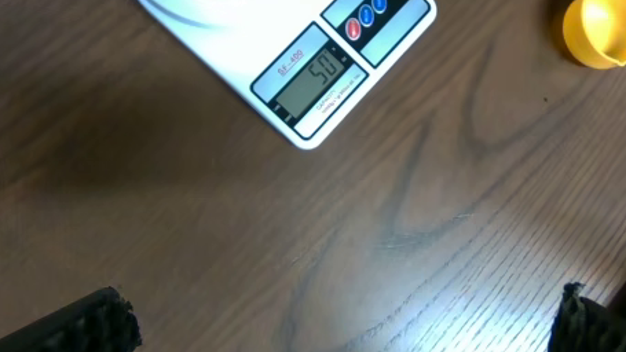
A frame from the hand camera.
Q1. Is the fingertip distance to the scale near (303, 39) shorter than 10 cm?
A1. No.

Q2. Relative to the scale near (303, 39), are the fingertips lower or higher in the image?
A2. Lower.

